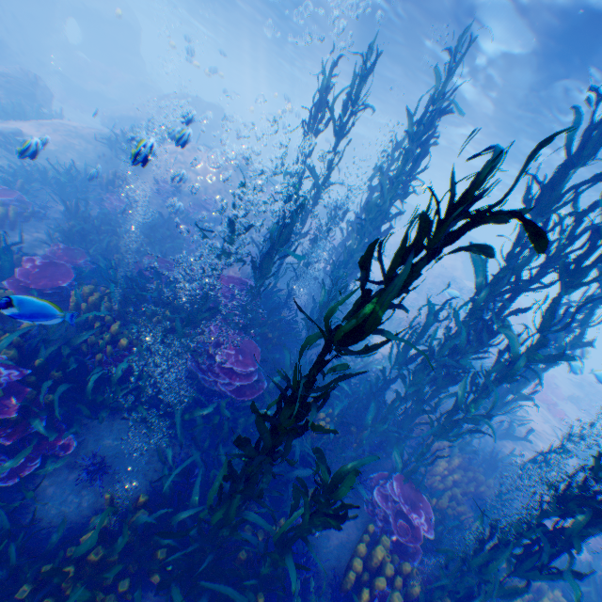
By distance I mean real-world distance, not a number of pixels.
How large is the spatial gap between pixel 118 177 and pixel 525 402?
2172 centimetres

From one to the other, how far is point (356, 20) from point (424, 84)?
234 inches

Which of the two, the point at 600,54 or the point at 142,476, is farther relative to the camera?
the point at 600,54

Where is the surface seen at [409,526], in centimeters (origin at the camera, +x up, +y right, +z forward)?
(-425, 205, 568)

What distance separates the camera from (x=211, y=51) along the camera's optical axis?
47.8 metres

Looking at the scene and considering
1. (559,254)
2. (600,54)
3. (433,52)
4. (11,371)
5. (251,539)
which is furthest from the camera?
(433,52)

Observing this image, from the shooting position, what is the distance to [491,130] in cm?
2066

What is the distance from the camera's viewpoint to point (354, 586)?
4.98m

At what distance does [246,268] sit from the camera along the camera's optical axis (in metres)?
10.8

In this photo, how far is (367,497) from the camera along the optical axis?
239 inches

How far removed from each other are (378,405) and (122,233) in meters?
10.5

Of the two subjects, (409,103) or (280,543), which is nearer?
(280,543)

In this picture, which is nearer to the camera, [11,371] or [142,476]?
[11,371]

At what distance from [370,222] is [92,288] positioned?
6.92 meters

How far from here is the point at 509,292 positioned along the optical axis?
5.59 meters

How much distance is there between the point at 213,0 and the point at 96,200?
23923 millimetres

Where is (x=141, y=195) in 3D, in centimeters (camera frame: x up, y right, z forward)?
(478, -721, 1361)

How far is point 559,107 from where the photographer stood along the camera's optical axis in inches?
557

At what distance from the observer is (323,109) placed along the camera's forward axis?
304 inches

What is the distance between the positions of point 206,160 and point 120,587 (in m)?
16.2

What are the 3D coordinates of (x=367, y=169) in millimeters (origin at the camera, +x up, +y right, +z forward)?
(16484, 8331, 37812)

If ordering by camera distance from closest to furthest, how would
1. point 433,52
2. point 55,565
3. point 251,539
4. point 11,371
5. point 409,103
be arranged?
point 55,565, point 11,371, point 251,539, point 433,52, point 409,103

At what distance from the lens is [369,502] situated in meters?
6.18
